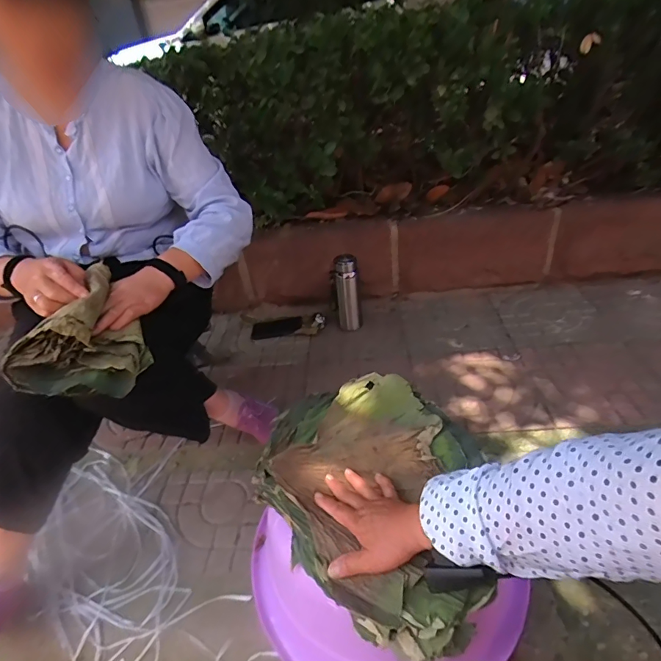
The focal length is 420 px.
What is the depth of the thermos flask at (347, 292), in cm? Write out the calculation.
Opposite edges: (343, 254), (350, 331)
Physical size ≈ 24.0 cm
Size in the image = √((350 - 343)² + (331 - 254)²) = 77 px
Depth = focal length · physical size / size in the image = 420 · 24.0 / 77 = 130.9 cm
